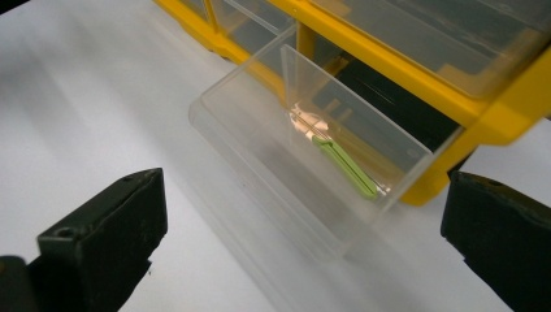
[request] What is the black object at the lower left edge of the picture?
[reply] A gripper finger
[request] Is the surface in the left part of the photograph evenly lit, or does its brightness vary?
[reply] Its brightness varies, with the upper left corner noticeably darker.
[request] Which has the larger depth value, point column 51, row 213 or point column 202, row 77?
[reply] Point column 202, row 77.
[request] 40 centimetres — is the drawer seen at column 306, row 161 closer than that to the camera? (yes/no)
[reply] Yes.
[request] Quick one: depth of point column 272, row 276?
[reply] 21.6 centimetres.
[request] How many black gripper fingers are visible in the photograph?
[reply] Two black gripper fingers are visible.
